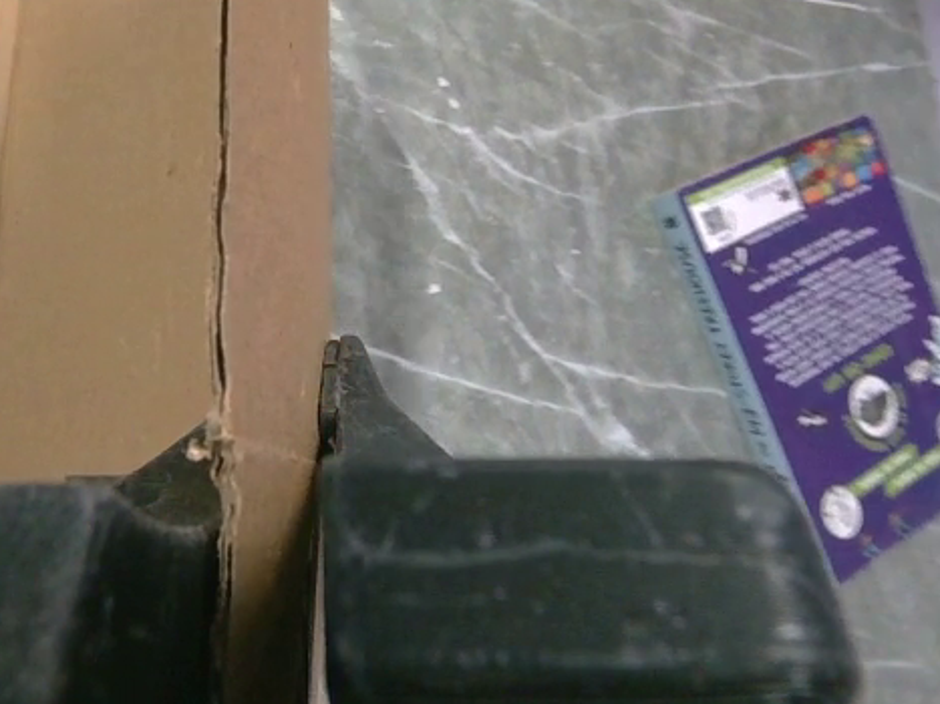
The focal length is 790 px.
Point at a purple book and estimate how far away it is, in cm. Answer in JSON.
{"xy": [830, 338], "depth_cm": 38.1}
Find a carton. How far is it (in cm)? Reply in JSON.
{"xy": [79, 274], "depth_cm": 25.2}
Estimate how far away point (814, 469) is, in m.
0.365
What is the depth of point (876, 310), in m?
0.394
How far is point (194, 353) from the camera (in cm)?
24.5
